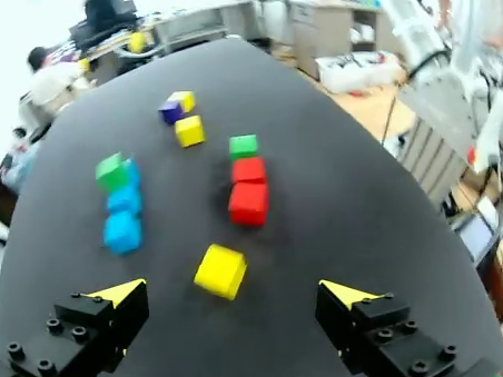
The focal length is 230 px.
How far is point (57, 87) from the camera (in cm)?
140.1
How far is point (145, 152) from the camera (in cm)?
35.3
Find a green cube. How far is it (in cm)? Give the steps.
Position in the image: (244, 146)
Edge pixels: (229, 149), (257, 144)
Span in the image = √((257 − 229)² + (149 − 144)²) = 28 px
Actual span ≈ 3.4 cm
Distance = focal length × actual span / span in the image = 230 × 3.4 / 28 = 27.9 cm
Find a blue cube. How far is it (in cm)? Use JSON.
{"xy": [122, 229], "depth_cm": 23.0}
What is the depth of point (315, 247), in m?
0.21
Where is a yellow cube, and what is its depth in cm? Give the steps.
Position in the image: (222, 270)
Edge pixels: (212, 293), (229, 249)
Span in the image = √((229 − 212)² + (293 − 249)²) = 47 px
Actual span ≈ 4.0 cm
Distance = focal length × actual span / span in the image = 230 × 4.0 / 47 = 19.6 cm
